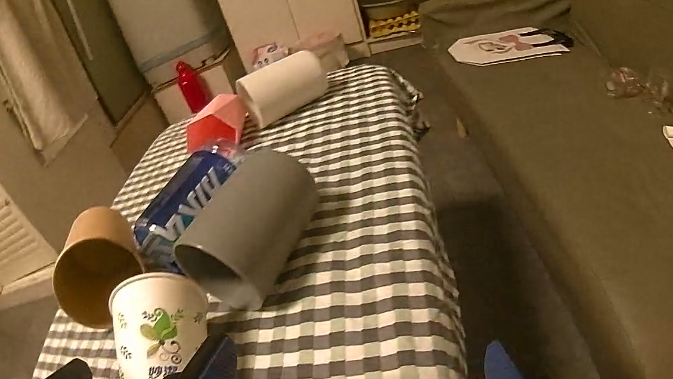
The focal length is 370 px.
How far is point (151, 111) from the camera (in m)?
1.81
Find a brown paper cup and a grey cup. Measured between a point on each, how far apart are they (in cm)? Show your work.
Brown paper cup: pixel (99, 256), depth ≈ 30.2 cm
Grey cup: pixel (235, 248), depth ≈ 21.1 cm
Gap across the image ≈ 19.0 cm
Depth gap = 30.2 − 21.1 = 9.1 cm
Distance = √(gap across the image² + depth gap²) = √(19.0² + 9.1²) = 21.1 cm
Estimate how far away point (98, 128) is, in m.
1.32
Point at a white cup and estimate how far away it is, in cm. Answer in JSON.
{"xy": [158, 310], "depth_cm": 18.6}
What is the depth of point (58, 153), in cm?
106.0
